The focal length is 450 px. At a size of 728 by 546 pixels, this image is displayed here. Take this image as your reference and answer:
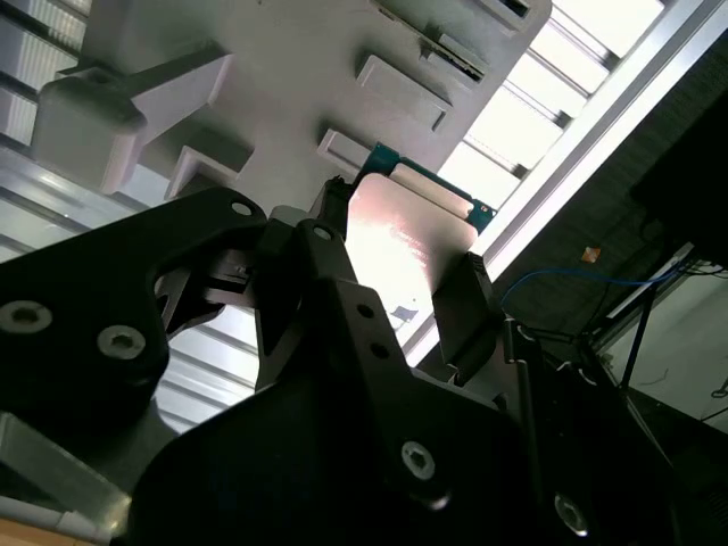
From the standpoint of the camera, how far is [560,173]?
11.70 inches

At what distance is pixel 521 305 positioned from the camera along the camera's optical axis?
133.9 cm

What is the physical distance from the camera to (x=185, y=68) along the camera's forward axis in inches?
8.00

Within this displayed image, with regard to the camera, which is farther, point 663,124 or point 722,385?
point 722,385

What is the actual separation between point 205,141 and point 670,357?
4.728ft

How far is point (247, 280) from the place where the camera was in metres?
0.11

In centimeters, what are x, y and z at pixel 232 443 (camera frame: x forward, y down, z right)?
(6.1, 2.4, -1.8)

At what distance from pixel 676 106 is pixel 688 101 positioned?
26 mm

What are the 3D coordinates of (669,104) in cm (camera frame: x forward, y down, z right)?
(103.0, -38.7, 70.9)

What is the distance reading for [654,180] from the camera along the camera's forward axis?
1.10 meters

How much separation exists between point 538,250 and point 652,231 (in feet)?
0.98

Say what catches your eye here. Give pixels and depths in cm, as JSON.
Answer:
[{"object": "grey tray", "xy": [284, 80], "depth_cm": 26.1}, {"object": "cpu", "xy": [404, 245], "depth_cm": 15.4}]

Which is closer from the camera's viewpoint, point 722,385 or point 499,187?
point 499,187

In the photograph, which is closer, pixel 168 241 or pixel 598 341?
pixel 168 241

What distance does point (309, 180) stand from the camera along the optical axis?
0.29 m

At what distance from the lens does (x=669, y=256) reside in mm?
1008

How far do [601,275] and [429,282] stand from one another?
1.30 metres

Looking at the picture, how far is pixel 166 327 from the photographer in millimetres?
97
